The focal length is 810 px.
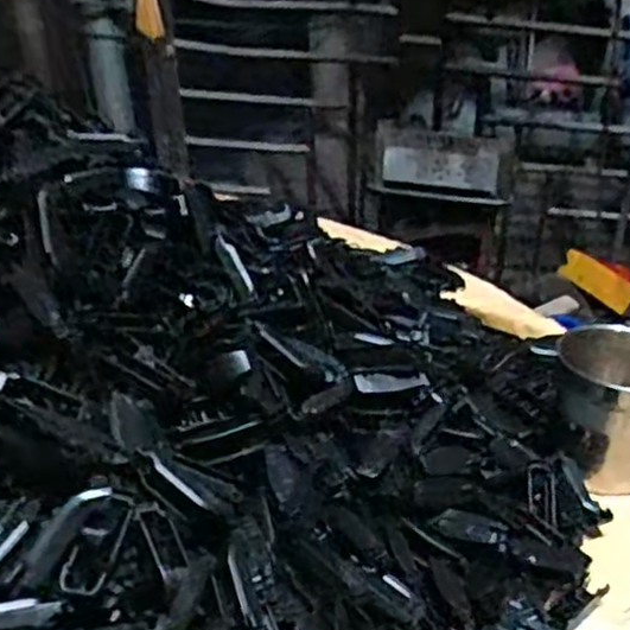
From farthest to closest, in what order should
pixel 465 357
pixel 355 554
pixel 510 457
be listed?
pixel 465 357 > pixel 510 457 > pixel 355 554

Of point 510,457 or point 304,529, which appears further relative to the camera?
point 510,457

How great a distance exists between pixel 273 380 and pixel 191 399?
0.05 meters

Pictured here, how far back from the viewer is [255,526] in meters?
0.41

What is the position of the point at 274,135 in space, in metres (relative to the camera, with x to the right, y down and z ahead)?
(-0.110, -0.553, 2.918)

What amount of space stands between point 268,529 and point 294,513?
0.063 feet

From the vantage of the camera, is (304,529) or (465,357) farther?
(465,357)

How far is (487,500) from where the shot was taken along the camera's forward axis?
474 mm

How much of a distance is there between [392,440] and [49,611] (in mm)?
223

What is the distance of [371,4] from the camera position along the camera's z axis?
2779 mm

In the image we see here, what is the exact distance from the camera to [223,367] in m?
0.47

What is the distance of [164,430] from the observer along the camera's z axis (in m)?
0.45

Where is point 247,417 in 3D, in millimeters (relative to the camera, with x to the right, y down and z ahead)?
(-37, 59, 467)

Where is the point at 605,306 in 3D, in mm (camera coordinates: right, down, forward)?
(953, -31, 2631)

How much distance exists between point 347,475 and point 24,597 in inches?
7.20

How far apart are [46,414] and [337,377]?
0.17 metres

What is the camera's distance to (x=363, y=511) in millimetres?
441

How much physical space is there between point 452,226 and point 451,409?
1847mm

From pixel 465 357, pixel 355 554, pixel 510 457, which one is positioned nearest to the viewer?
pixel 355 554

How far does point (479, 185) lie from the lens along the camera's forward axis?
2288 mm

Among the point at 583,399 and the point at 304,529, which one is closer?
the point at 304,529

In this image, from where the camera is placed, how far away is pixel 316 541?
1.359 ft

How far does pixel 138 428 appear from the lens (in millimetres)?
445
